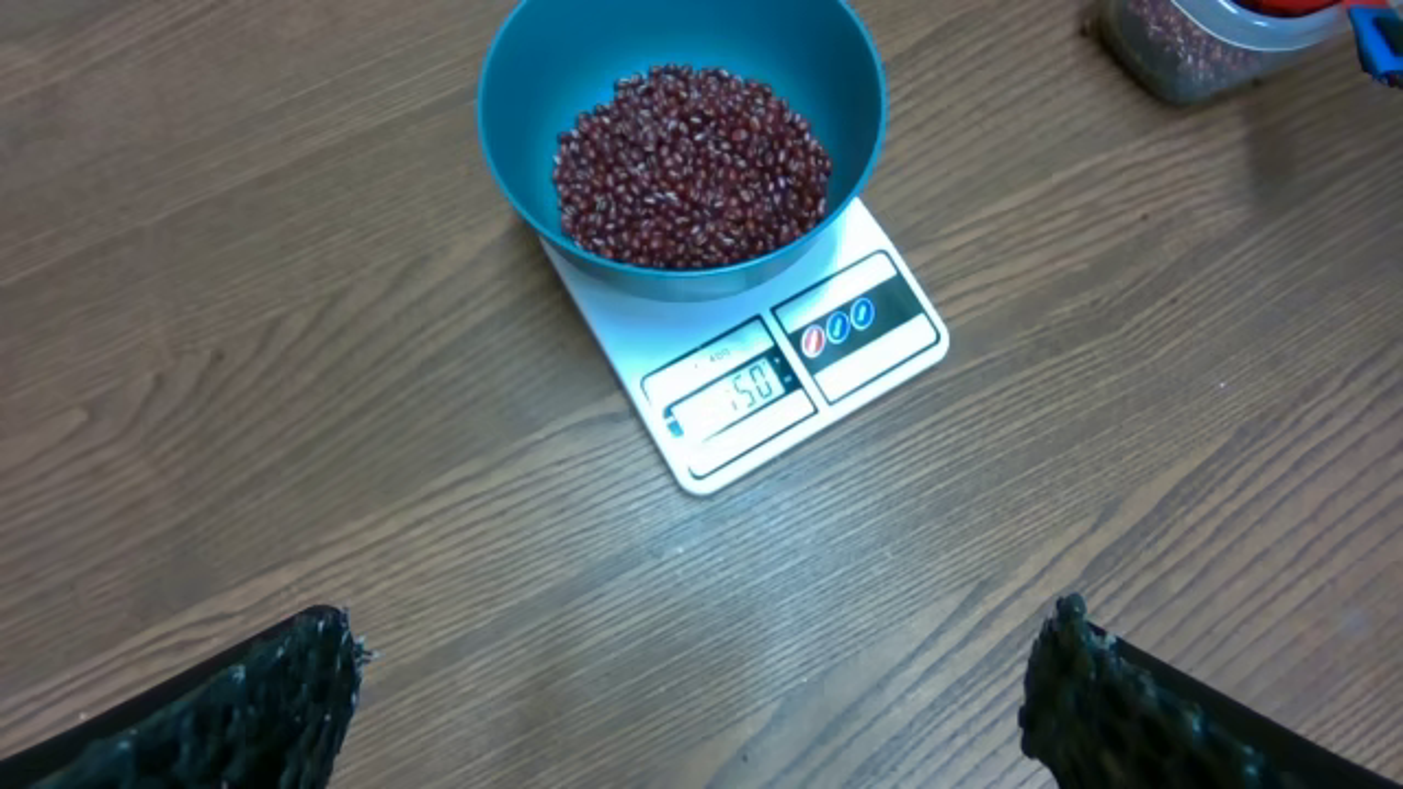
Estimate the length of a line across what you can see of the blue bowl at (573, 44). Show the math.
True size ≈ 15.9 cm
Edges: (485, 150), (877, 150)
Size in pixels = 877 - 485 = 392 px
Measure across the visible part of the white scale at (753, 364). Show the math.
True size ≈ 15.2 cm
Edges: (619, 376), (881, 228)
Size in pixels = √((881 - 619)² + (376 - 228)²) = 301 px
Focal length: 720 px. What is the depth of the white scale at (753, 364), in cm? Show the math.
Depth = focal length × true size / size in pixels = 720 × 15.2 / 301 = 36.4 cm
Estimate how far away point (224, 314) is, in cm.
37.2
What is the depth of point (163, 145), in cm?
40.5
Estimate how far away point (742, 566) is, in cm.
33.3
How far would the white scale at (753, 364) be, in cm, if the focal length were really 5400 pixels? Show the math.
Depth = focal length × true size / size in pixels = 5400 × 15.2 / 301 = 272.7 cm
